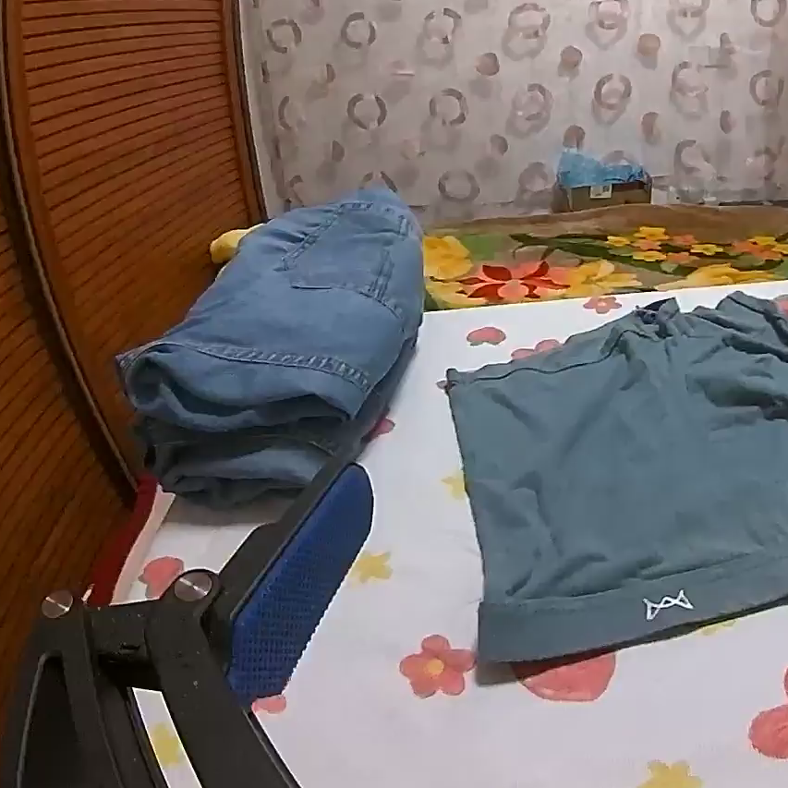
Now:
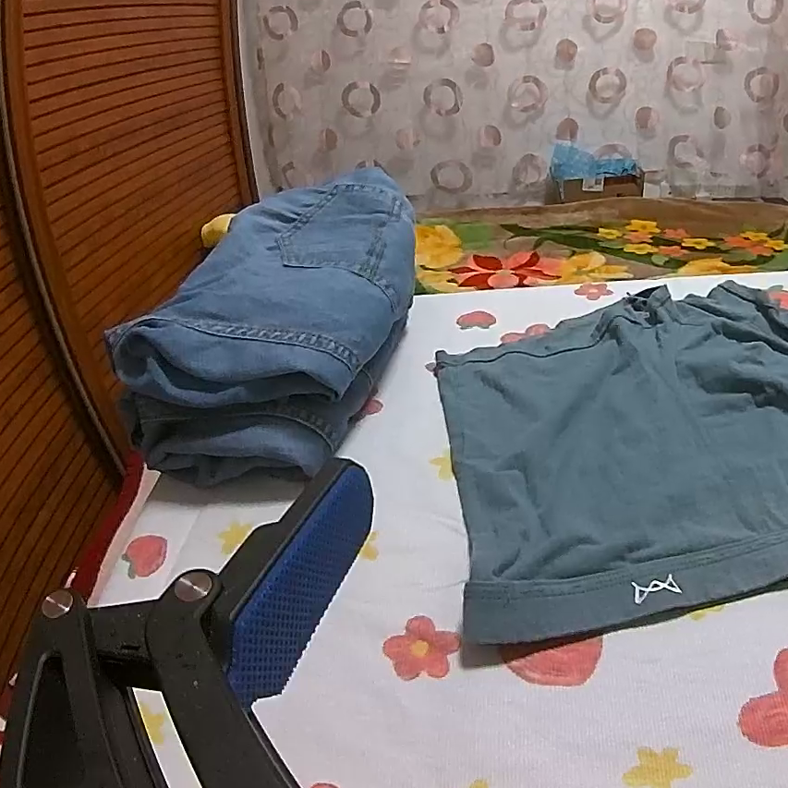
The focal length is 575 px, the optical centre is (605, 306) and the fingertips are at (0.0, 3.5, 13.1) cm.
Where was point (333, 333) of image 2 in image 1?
[343, 355]
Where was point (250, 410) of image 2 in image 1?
[262, 433]
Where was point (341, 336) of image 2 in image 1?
[351, 358]
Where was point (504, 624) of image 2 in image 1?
[518, 643]
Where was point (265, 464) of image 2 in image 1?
[278, 486]
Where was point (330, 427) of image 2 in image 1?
[342, 448]
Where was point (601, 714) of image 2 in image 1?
[613, 729]
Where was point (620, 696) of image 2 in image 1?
[631, 711]
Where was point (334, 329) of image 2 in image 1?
[344, 351]
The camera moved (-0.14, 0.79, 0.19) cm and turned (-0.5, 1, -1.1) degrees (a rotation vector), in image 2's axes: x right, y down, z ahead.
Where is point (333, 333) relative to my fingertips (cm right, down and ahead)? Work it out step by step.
Same point in image 1: (343, 355)
Lens distortion: too large to triangulate
Depth by eye ≈ 32.2 cm
Right of the camera ≈ -16.5 cm
Down from the camera ≈ 1.6 cm
From the fingertips = (right, down, depth) - fingertips = (-16.5, 1.6, 32.2) - (0.0, 3.5, 13.1) = (-16.5, -1.9, 19.1) cm
Between the fingers? no
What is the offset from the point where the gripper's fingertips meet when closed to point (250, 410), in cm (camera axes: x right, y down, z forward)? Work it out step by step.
Same point in image 1: (262, 433)
Lens distortion: too large to triangulate
Depth by eye ≈ 28.9 cm
Right of the camera ≈ -21.0 cm
Down from the camera ≈ 6.1 cm
From the fingertips = (right, down, depth) - fingertips = (-21.0, 6.1, 28.9) - (0.0, 3.5, 13.1) = (-21.0, 2.6, 15.8) cm
Between the fingers? no
